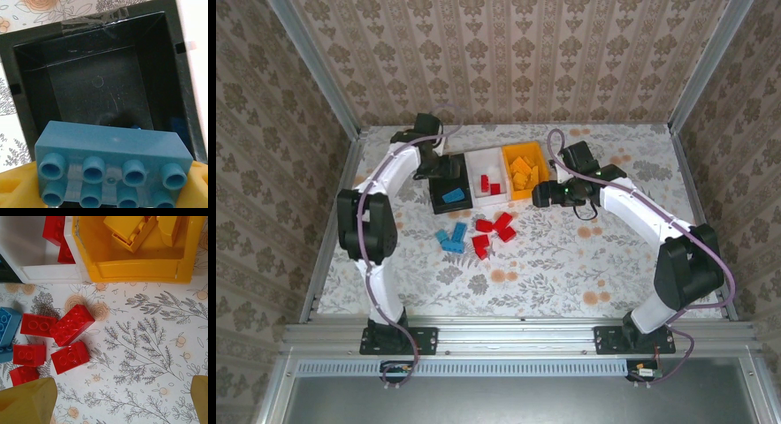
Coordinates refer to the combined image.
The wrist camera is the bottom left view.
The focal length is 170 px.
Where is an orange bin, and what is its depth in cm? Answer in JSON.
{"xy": [133, 269], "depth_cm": 19.2}
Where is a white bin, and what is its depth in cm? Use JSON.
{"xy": [30, 255], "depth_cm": 25.6}
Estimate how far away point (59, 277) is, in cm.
23.4
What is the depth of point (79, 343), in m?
0.243
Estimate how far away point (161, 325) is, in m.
0.219
